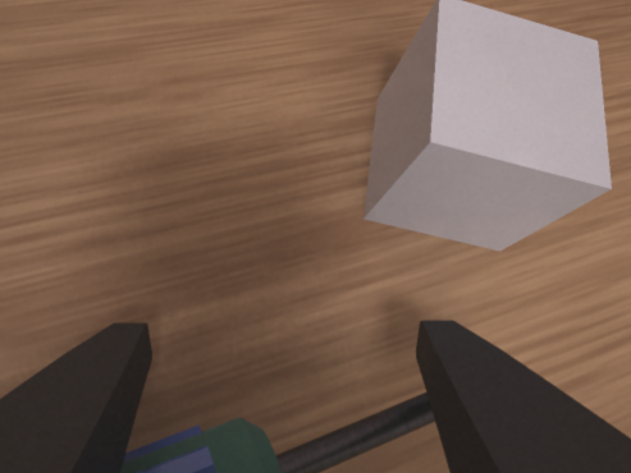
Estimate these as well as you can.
Estimate how far the block at (488, 128) lies from the surface at (305, 302) in the physical scene.
5.2 cm.
How distant is the surface at (91, 49) from the surface at (623, 79)?
15.7 cm.
Guess how far the block at (488, 128) is from the lens.
9.6 cm.
Tell me the distance from the viewpoint to the surface at (487, 293).
12.6 cm.
